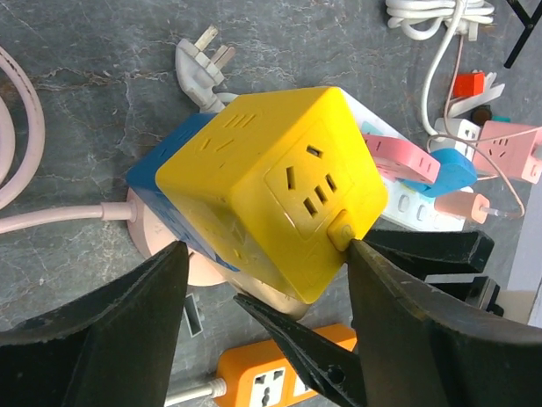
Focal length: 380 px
Were the yellow cube adapter swapped with the white power strip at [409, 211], would the yellow cube adapter move toward the left side of the frame?
no
Would the white power strip mostly fit inside a crop of the image's right half?
yes
Flicking between left and right images of a stereo camera here, which would appear to jump more: the white power strip or the yellow cube adapter?
the yellow cube adapter
If a lamp at the camera lit two equally pale objects, which would get less light, the yellow cube adapter or the white power strip?
the white power strip
